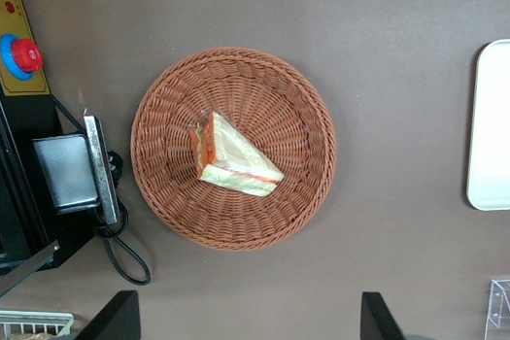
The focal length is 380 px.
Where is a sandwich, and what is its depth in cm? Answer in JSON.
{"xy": [230, 163], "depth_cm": 47.2}
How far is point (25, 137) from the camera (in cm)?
48.7
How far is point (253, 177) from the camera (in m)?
0.520
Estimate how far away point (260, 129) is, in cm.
56.5
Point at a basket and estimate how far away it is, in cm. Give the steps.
Location: (250, 85)
Endpoints: (131, 149), (335, 149)
Apparent size = 335 - 131 = 204 px
True size ≈ 28.9 cm
Depth = focal length · true size / apparent size = 380 · 28.9 / 204 = 53.8 cm
